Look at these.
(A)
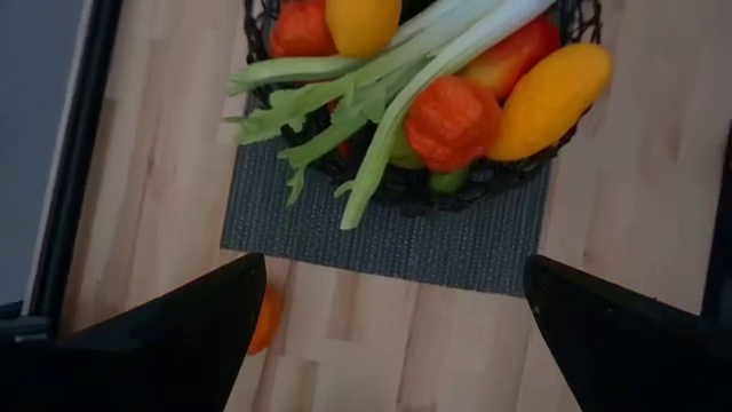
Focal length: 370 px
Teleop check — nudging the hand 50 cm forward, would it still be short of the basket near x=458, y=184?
no
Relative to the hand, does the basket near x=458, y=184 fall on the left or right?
Right, as far as I can tell.
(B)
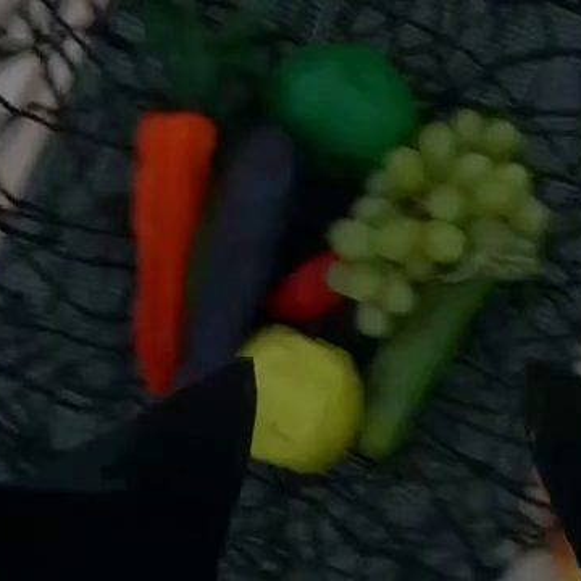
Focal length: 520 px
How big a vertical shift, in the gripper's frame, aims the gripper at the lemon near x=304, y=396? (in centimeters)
Estimate: 7 cm down.
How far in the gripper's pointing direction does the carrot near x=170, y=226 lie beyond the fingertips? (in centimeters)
15 cm along the approach axis.
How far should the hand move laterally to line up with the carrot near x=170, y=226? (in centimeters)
It's 10 cm left.
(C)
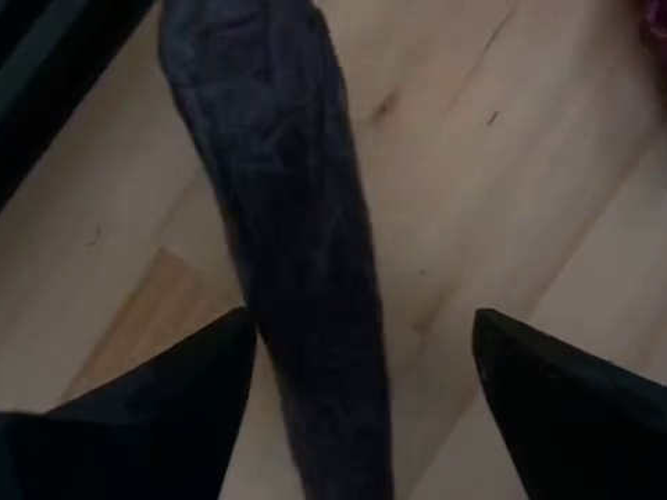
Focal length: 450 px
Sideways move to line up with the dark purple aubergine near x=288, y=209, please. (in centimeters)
My estimate is 2 cm left.
